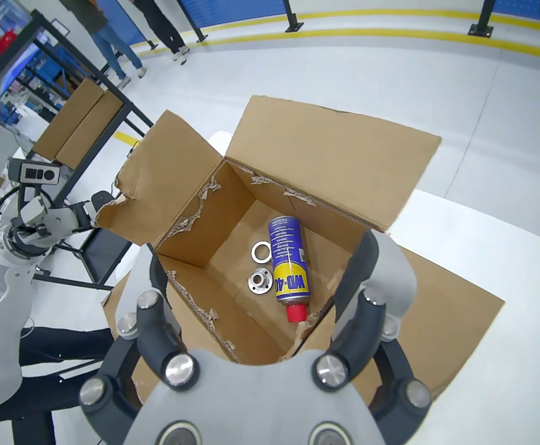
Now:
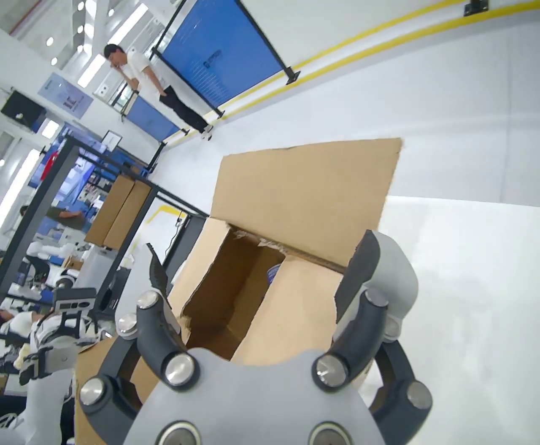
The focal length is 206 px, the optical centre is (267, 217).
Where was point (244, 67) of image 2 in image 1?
out of view
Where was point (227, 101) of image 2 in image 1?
[213, 25]
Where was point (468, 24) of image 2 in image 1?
[468, 43]
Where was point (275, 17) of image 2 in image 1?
out of view
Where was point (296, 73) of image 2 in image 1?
[299, 23]
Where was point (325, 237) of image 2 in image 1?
[360, 198]
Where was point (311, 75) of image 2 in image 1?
[315, 32]
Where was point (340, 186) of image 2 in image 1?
[384, 161]
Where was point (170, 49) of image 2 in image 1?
out of view
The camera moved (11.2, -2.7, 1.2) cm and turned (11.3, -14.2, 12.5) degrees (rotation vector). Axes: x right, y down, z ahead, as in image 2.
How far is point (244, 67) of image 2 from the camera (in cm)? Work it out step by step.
In image 1: out of view, so can't triangulate
Depth ~ 219.4 cm
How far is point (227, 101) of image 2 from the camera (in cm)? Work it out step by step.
In image 1: (213, 25)
Lens distortion: too large to triangulate
Depth ~ 275.9 cm
